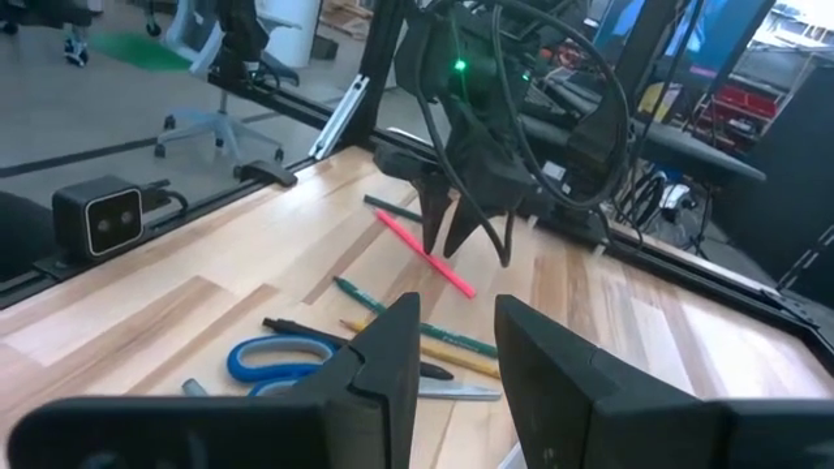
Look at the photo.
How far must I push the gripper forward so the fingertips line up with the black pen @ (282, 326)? Approx. 0.168 m.
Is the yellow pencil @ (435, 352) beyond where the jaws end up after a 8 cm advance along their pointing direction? Yes.
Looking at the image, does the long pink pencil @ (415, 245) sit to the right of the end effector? No.
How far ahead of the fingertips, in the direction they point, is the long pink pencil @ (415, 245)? Approx. 0.349 m.
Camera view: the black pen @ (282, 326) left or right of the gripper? Left.
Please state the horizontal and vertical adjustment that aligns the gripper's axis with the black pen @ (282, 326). Left 0.109 m / down 0.112 m.
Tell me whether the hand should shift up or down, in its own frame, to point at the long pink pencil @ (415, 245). Down.
